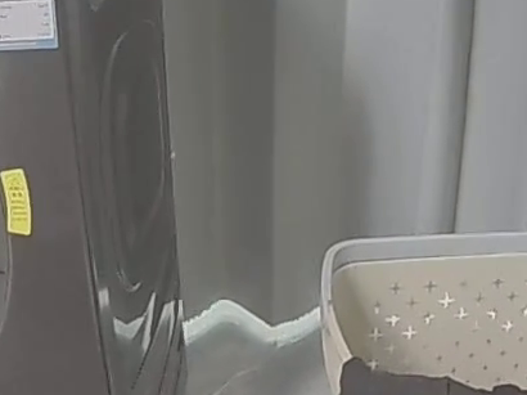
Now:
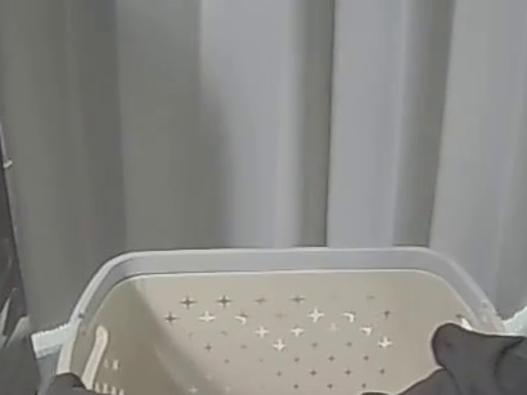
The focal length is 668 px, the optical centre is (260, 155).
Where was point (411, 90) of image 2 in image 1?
out of view
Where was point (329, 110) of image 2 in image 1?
[468, 104]
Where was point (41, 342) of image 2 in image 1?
[176, 339]
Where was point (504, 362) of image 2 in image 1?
out of view
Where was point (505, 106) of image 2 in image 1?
out of view
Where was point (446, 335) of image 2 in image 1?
out of view
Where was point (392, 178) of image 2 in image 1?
out of view
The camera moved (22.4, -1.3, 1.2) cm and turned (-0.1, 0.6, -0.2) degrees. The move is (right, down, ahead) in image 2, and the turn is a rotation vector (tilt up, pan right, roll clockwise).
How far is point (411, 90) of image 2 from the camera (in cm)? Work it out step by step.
Match in image 1: out of view, so can't triangulate
Estimated depth ≈ 100.6 cm
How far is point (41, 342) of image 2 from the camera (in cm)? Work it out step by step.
Match in image 1: (176, 339)
Lens distortion: too large to triangulate
Estimated depth ≈ 111.2 cm
